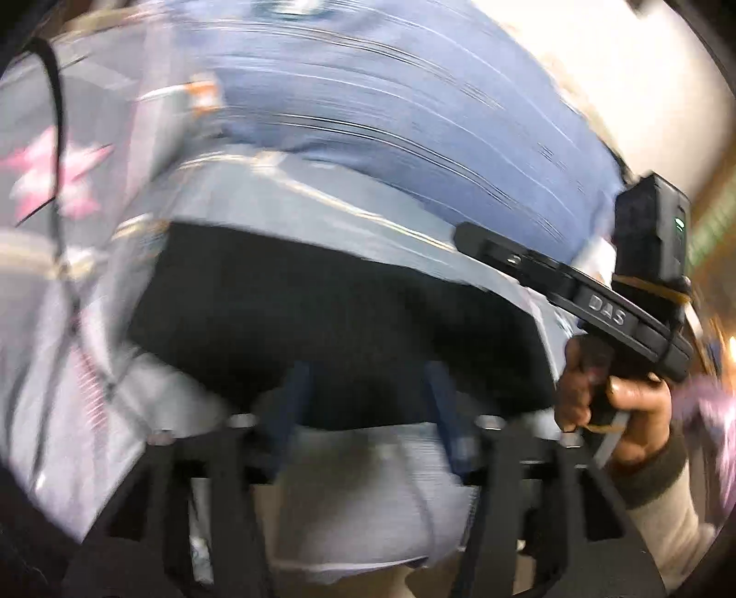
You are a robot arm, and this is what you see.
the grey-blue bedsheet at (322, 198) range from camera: 33.0 cm.
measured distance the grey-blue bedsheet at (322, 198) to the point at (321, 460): 28.6 cm.
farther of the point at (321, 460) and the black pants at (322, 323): The black pants at (322, 323).
